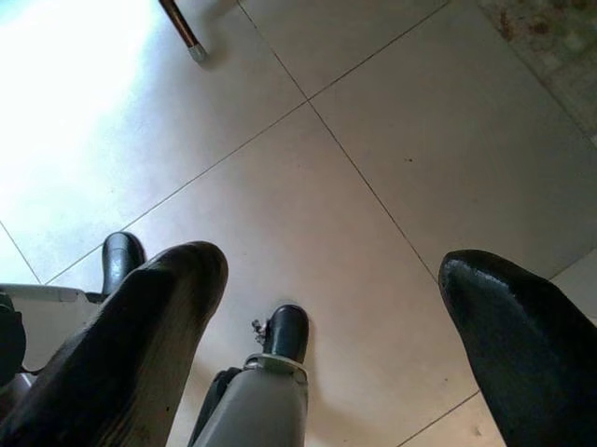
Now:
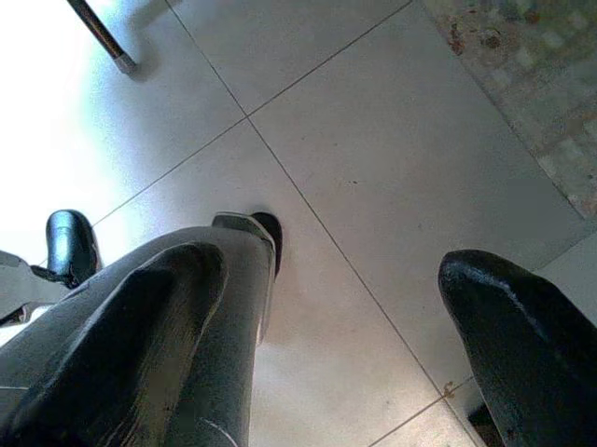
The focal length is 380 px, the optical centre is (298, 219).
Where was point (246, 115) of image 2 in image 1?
[307, 99]
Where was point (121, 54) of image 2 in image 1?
[196, 43]
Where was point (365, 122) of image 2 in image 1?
[419, 104]
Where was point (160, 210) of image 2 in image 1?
[224, 188]
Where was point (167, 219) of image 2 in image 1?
[228, 198]
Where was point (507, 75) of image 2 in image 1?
[557, 59]
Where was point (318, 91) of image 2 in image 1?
[374, 76]
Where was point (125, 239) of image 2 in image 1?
[190, 215]
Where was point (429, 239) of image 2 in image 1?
[485, 216]
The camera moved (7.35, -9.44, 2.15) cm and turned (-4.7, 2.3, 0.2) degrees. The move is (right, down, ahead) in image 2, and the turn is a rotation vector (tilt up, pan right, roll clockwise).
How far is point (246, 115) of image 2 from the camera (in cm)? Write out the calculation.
Match in image 1: (307, 99)
Lens distortion: small
Without the rotation = (307, 99) rotated by (4.7, -2.3, -0.2) degrees = (291, 64)
Disparity in y = 64 - 115 = -51 px
Pixels from centre = 64 - 219 = -155 px
Depth = (focal length * move down - pixels from centre * move ahead) / disparity = (380 * (-9.44) - (-155) * 2.15) / (-51) = (-3587.2 - (-333.25)) / (-51) = -3253.95 / (-51) = 63.8 cm
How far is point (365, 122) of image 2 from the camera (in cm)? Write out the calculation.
Match in image 1: (419, 104)
Lens distortion: small
Without the rotation = (419, 104) rotated by (4.7, -2.3, -0.2) degrees = (405, 70)
Disparity in y = 70 - 122 = -52 px
Pixels from centre = 70 - 219 = -149 px
Depth = (focal length * move down - pixels from centre * move ahead) / disparity = (380 * (-9.44) - (-149) * 2.15) / (-52) = (-3587.2 - (-320.35)) / (-52) = -3266.85 / (-52) = 62.8 cm
